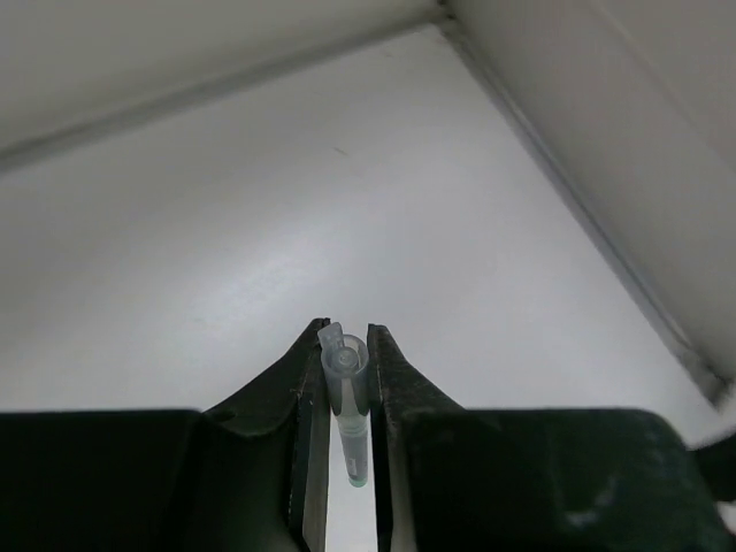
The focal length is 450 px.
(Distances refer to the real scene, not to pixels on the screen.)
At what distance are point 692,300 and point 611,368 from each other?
19.9 centimetres

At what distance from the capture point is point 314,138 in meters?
0.537

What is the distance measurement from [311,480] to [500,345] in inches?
19.18

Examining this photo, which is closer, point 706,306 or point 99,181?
point 99,181

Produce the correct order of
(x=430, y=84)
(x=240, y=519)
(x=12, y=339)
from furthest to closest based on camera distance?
(x=430, y=84), (x=12, y=339), (x=240, y=519)

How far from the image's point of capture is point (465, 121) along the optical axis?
0.628 meters

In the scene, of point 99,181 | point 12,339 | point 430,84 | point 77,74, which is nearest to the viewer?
point 12,339

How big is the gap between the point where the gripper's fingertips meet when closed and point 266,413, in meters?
0.075

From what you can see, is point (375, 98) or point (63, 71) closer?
point (63, 71)

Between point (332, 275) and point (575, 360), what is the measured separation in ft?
1.086

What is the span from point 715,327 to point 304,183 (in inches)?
24.71

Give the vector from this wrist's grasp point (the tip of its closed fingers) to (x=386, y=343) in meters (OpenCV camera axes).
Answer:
(0.010, 0.000, -0.029)

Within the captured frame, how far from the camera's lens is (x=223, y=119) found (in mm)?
504

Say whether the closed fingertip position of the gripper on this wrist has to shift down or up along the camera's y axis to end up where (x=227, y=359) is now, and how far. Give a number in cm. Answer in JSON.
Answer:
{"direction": "down", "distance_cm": 5.8}

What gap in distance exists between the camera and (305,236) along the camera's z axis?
496mm

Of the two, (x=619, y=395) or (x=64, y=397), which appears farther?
(x=619, y=395)

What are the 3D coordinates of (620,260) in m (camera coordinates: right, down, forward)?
(0.371, -0.033, 0.666)

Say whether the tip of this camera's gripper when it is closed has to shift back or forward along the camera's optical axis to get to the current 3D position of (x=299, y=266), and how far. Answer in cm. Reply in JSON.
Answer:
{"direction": "forward", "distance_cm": 33.4}

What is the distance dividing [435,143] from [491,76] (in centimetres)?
18.2

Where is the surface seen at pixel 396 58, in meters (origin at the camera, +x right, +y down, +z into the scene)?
(0.034, -0.310, 0.619)

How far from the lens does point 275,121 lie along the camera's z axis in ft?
1.725

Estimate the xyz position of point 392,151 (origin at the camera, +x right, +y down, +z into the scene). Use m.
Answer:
(0.027, -0.166, 0.570)

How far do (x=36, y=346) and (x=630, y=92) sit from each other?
2.408 feet

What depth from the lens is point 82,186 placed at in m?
0.432

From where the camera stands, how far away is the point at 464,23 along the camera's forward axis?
28.12 inches

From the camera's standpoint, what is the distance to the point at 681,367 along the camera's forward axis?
2.074 feet

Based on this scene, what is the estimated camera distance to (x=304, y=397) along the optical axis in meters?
0.085
